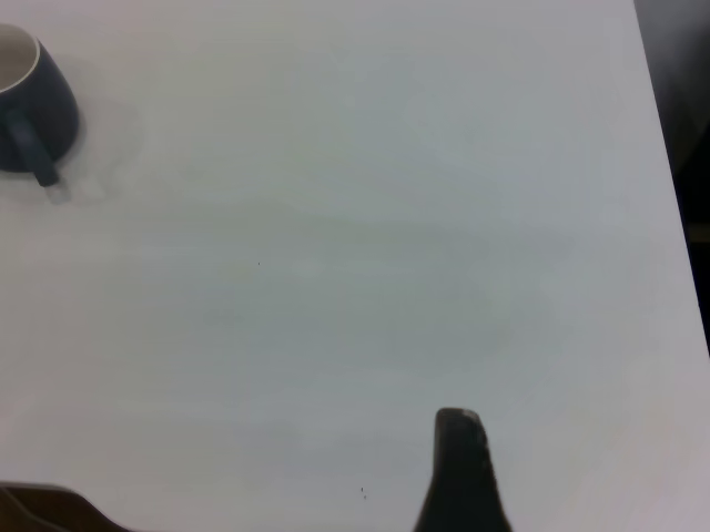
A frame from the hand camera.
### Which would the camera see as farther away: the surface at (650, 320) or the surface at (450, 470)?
The surface at (650, 320).

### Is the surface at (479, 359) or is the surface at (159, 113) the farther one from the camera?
The surface at (159, 113).

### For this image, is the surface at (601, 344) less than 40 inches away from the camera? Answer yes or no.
Yes.

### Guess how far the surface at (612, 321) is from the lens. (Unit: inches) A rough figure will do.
20 inches.

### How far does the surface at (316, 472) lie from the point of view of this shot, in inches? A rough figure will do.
18 inches.

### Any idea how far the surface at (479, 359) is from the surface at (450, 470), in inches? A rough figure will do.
16 inches.

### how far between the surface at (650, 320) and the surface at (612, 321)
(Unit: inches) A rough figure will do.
1 inch.

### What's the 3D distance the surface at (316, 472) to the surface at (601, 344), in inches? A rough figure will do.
9 inches.

